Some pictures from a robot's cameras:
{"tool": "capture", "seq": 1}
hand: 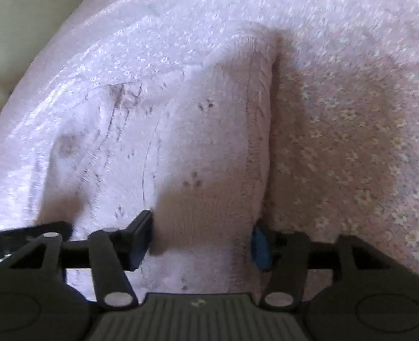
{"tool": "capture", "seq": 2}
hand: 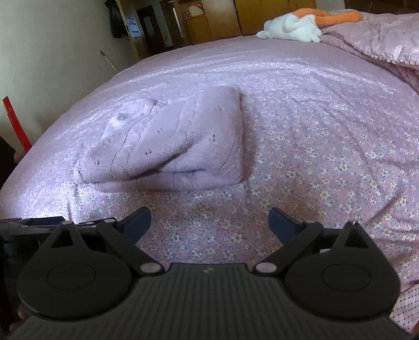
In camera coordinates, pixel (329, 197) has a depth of 19.1 cm.
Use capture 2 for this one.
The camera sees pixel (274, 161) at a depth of 25.2 cm.
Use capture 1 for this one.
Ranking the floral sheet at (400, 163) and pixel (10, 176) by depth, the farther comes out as pixel (10, 176).
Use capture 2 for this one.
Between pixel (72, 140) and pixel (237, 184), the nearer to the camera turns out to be pixel (237, 184).
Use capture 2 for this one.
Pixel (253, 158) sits 26.5 cm from the camera.
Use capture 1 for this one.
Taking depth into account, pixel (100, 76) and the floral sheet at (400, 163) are 49.9 cm apart.
